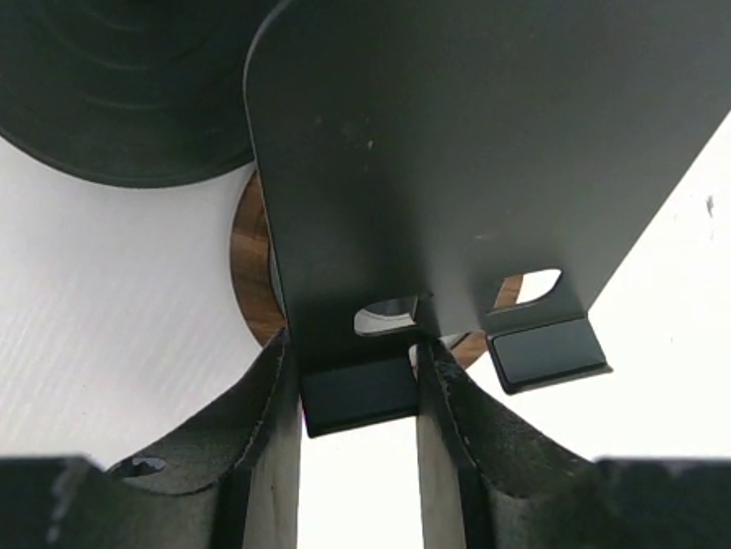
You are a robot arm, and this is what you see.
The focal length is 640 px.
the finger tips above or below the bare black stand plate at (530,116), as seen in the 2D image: Below
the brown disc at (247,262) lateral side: Left
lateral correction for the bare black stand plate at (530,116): 0.02 metres right
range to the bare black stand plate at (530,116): 0.08 metres
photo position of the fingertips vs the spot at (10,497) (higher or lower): Higher
